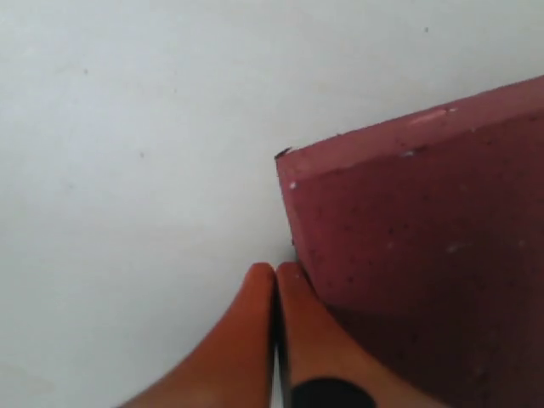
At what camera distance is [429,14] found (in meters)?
0.13

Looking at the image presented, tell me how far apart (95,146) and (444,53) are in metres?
0.12

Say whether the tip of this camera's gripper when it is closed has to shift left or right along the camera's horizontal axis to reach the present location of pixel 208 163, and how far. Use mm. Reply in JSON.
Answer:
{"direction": "left", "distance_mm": 22}

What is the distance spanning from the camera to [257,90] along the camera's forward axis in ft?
0.44

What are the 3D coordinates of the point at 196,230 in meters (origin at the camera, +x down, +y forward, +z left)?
(0.015, 0.140, 0.025)

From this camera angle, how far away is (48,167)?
0.431 ft

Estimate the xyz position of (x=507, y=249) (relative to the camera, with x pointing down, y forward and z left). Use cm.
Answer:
(1.6, 10.3, -5.8)

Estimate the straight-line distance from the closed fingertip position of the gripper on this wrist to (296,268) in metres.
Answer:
0.01

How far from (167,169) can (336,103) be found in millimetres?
59

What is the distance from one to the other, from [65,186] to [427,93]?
120 millimetres

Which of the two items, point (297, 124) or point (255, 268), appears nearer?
point (255, 268)

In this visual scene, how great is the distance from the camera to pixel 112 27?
0.12m

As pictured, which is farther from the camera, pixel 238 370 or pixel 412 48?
pixel 412 48

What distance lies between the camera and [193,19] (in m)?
0.13

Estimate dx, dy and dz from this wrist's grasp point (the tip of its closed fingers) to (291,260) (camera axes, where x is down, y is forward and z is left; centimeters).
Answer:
(-0.6, 2.5, -0.6)

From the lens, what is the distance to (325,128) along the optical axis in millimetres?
137

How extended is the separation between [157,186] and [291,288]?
0.200ft

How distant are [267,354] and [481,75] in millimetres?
115

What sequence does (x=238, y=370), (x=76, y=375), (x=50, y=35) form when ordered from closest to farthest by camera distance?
1. (x=238, y=370)
2. (x=50, y=35)
3. (x=76, y=375)

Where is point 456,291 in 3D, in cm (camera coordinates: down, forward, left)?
(2.6, 10.2, -4.5)

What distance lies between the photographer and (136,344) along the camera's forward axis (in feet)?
0.48

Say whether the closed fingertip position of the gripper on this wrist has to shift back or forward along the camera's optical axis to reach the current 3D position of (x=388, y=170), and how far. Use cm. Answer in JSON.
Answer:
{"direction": "back", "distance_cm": 2.2}

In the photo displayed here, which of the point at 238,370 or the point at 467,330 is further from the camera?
the point at 467,330

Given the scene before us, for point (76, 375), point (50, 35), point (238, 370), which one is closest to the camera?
point (238, 370)

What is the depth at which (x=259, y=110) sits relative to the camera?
135 mm

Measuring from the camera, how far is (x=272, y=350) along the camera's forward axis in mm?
94
